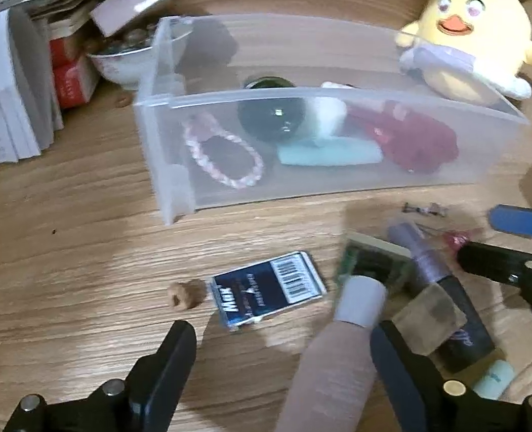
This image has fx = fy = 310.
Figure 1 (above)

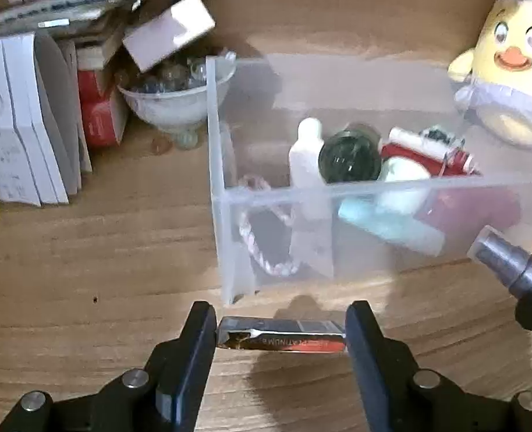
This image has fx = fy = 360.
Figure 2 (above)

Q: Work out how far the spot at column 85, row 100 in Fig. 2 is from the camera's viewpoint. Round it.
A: The spot at column 85, row 100 in Fig. 2 lies at roughly 10 in from the camera.
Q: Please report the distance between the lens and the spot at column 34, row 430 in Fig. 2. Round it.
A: The spot at column 34, row 430 in Fig. 2 has a depth from the camera of 2 in.
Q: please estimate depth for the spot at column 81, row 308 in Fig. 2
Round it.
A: The depth of the spot at column 81, row 308 in Fig. 2 is 7 in.
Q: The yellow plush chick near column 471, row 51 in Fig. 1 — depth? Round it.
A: The photo places the yellow plush chick near column 471, row 51 in Fig. 1 at a depth of 10 in.
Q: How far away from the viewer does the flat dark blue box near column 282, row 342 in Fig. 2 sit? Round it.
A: The distance between the lens and the flat dark blue box near column 282, row 342 in Fig. 2 is 5 in.
